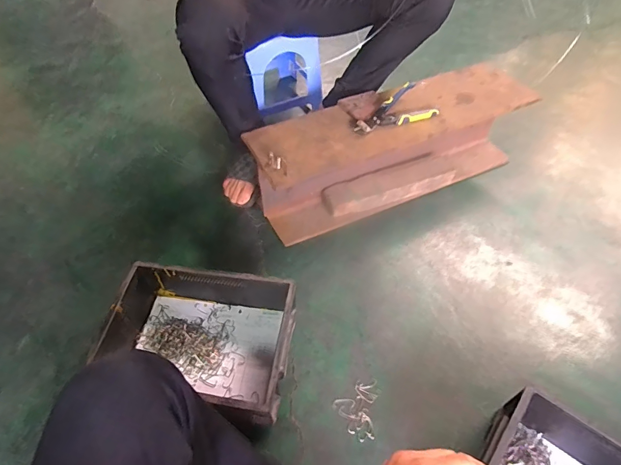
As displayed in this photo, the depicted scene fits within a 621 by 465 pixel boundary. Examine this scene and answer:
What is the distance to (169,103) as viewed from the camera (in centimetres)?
133.6

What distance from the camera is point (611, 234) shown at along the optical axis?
3.303 ft

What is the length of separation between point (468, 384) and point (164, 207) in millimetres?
830

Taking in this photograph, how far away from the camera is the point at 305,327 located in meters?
0.807

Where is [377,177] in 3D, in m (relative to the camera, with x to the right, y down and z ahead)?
(0.169, -0.139, 1.037)

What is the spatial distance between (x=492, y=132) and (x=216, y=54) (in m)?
0.857

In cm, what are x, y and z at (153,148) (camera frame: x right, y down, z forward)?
(-48.5, -25.4, 117.9)

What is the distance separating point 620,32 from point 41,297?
6.771 ft

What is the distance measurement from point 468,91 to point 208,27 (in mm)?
642

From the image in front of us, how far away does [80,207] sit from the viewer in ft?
3.298

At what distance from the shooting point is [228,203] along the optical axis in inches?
40.37

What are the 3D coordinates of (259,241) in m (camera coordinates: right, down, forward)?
(-0.128, 0.024, 0.948)

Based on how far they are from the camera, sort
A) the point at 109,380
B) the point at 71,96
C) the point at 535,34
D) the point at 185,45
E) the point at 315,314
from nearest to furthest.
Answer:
the point at 109,380
the point at 185,45
the point at 315,314
the point at 71,96
the point at 535,34

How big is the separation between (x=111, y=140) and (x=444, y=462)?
49.69 inches

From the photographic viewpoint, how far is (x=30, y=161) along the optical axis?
111.7 centimetres

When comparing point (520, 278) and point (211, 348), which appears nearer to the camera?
point (211, 348)

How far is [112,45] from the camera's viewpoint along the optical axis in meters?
1.548

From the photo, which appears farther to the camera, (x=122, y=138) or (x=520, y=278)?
(x=122, y=138)

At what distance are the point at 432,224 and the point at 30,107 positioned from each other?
4.564 ft

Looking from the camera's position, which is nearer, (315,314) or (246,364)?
(246,364)

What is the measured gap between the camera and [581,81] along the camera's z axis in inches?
53.74

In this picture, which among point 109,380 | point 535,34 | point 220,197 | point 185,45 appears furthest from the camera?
point 535,34

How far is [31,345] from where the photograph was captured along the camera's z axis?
77.6 centimetres
